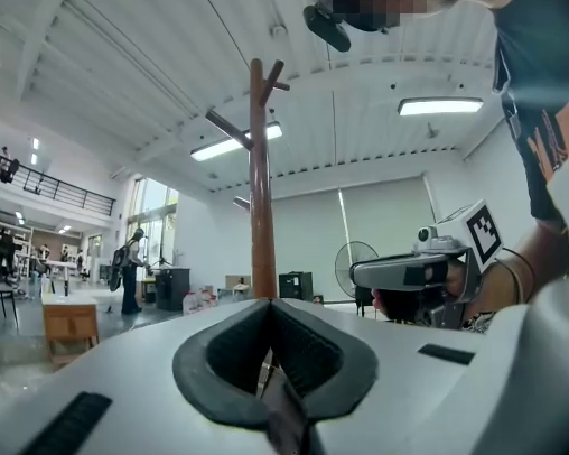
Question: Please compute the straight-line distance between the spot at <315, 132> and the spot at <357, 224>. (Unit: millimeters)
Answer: Approx. 1845 mm.

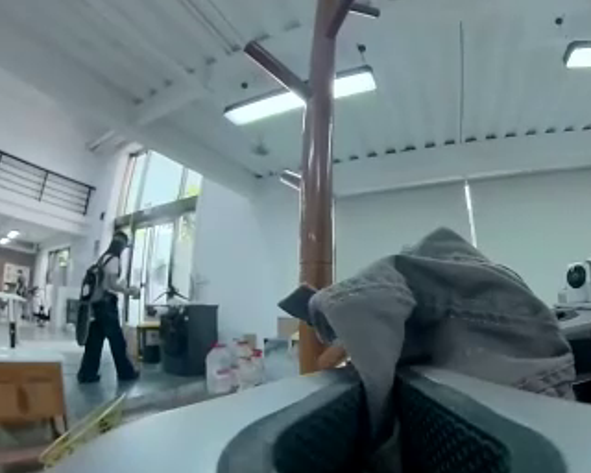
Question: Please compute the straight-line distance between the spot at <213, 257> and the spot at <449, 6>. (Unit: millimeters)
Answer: Approx. 4063 mm.

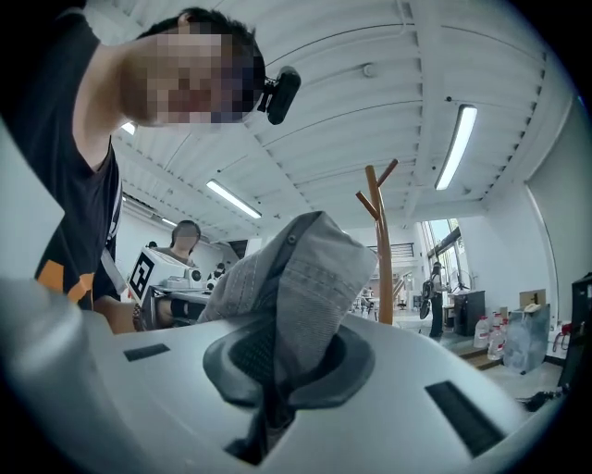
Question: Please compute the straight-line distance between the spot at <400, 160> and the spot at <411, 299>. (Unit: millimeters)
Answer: Approx. 6764 mm.

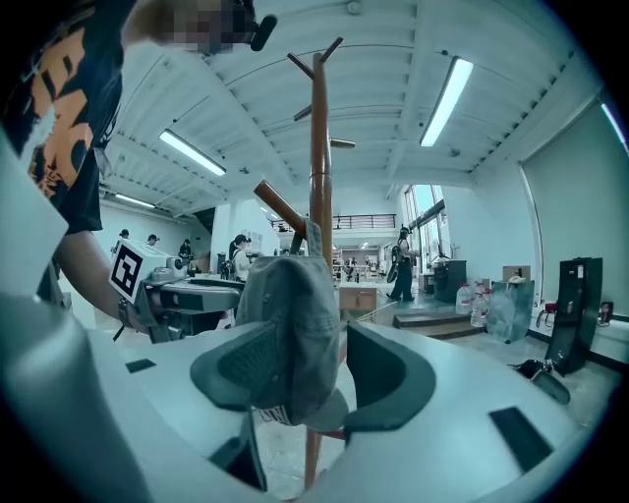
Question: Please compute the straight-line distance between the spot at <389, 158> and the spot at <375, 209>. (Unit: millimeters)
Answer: Approx. 4157 mm.

